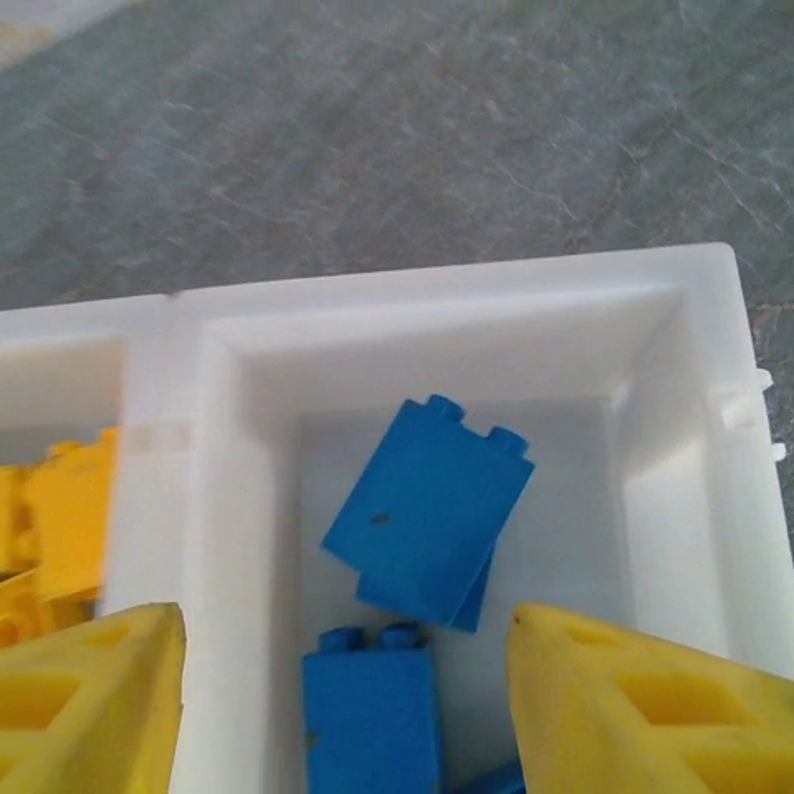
- Please check if the fingers are aligned to the blue brick at (374, 713) within 3 cm.
(1) Yes (2) No
- 2
- Looking down the gripper's axis, how far ahead of the tips is the blue brick at (374, 713)?
(1) 3.8 cm (2) 5.3 cm
- 1
